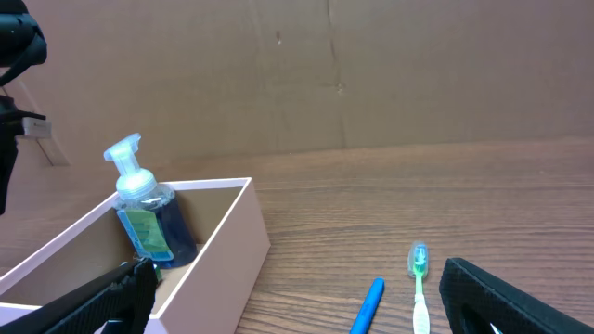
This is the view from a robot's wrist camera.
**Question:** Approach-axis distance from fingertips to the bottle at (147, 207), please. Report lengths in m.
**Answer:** ~0.226 m.

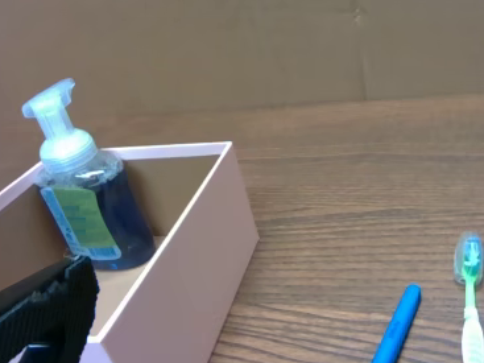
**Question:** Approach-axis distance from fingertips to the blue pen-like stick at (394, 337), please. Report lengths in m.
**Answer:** ~0.118 m.

